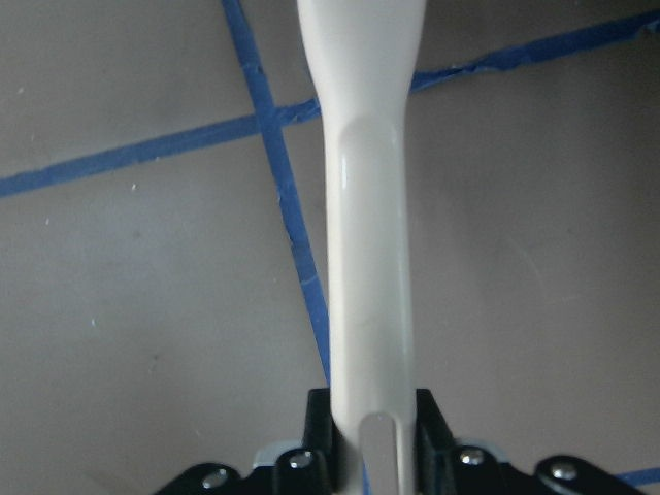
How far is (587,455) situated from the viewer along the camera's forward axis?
265mm

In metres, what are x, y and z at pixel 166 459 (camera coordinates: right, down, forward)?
(-0.096, 0.121, 0.276)

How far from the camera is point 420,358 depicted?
25.5 cm

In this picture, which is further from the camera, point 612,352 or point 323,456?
point 612,352

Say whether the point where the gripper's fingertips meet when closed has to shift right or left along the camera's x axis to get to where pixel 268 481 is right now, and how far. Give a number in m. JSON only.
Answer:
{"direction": "left", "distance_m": 0.027}

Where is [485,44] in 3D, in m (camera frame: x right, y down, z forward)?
(0.070, -0.094, 0.219)

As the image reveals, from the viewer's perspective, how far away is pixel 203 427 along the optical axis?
270 mm

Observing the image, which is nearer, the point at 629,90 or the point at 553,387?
the point at 629,90

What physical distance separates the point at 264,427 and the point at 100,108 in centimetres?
18.8

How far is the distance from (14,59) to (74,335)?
143 millimetres

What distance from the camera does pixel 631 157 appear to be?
227 mm

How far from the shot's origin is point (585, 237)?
23.7 centimetres

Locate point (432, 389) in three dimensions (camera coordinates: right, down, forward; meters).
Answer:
(0.054, 0.076, 0.259)

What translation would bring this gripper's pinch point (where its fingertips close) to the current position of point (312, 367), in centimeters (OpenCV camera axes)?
(-2.3, 0.7, 9.9)

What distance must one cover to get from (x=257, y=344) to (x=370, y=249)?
0.142 metres

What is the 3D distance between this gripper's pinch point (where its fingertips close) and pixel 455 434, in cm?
12.7

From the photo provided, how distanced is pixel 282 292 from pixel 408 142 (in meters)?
0.099

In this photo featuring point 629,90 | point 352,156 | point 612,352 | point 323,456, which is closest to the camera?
point 323,456

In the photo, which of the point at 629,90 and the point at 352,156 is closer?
the point at 352,156

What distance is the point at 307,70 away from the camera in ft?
0.737

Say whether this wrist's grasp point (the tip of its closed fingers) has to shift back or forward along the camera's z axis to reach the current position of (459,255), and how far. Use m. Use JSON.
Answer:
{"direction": "forward", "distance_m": 0.081}

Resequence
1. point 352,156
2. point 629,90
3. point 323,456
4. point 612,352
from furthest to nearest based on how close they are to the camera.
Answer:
point 612,352 → point 629,90 → point 352,156 → point 323,456

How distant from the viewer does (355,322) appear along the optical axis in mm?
135

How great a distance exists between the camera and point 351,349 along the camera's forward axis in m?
0.135

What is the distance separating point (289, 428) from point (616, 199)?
0.681 feet

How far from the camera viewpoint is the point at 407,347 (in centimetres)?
13.7

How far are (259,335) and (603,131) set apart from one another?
0.198 m
